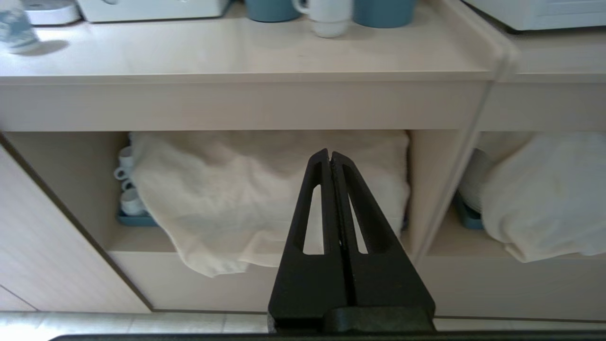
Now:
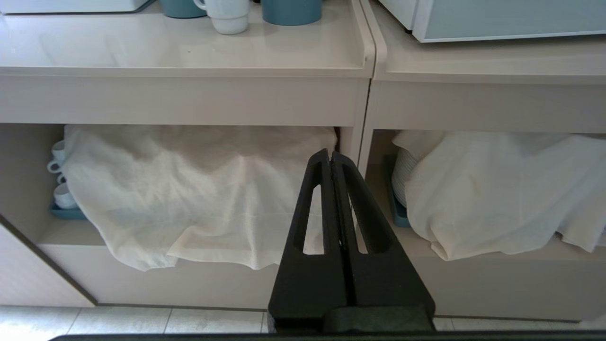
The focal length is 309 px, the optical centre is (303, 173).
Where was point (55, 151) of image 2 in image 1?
[121, 158]
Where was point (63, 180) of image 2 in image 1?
[129, 186]
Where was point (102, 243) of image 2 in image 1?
[171, 250]
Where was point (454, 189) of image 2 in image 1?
[534, 190]
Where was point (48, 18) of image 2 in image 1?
[136, 25]
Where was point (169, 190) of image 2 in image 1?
[241, 195]
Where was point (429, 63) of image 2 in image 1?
[551, 63]
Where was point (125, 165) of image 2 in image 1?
[196, 171]
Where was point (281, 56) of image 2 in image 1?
[398, 59]
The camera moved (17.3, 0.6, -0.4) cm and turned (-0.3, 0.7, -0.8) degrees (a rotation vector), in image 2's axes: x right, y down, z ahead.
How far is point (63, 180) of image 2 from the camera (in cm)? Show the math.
In image 1: (129, 186)
Lens distortion: small
Without the rotation = (129, 186) rotated by (0.3, -0.7, 0.8) degrees = (124, 182)
Parallax in x = 124 − 63 = 61 px
Pixels from centre = 124 − 303 = -179 px
Depth = (focal length × move right − pixels from centre × move ahead) / parallax = (309 × 17.3 − (-179) × (-0.4)) / 61 = (5345.7 − 71.6) / 61 = 5274.1 / 61 = 86.5 cm
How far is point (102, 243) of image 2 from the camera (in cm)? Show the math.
In image 1: (171, 250)
Lens distortion: small
Without the rotation = (171, 250) rotated by (0.3, -0.7, 0.8) degrees = (166, 247)
Parallax in x = 166 − 102 = 64 px
Pixels from centre = 166 − 303 = -137 px
Depth = (focal length × move right − pixels from centre × move ahead) / parallax = (309 × 17.3 − (-137) × (-0.4)) / 64 = (5345.7 − 54.8) / 64 = 5290.9 / 64 = 82.7 cm
